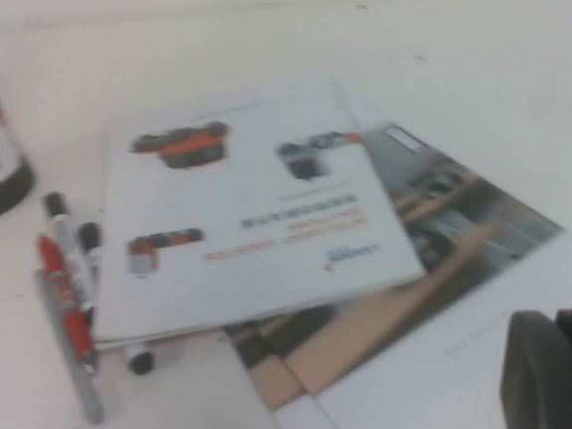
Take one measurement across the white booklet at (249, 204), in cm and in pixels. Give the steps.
Real size ≈ 22.4 cm
Edge pixels: (104, 233), (378, 180)
Apparent size = √((378 − 104)² + (233 − 180)²) = 279 px
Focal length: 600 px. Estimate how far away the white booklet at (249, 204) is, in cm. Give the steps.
Depth = focal length × real size ÷ apparent size = 600 × 22.4 ÷ 279 = 48.2 cm
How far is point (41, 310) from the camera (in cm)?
43.4
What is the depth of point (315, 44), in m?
0.675
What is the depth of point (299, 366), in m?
0.374
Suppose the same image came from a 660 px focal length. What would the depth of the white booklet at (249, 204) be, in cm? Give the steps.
Depth = focal length × real size ÷ apparent size = 660 × 22.4 ÷ 279 = 53.0 cm
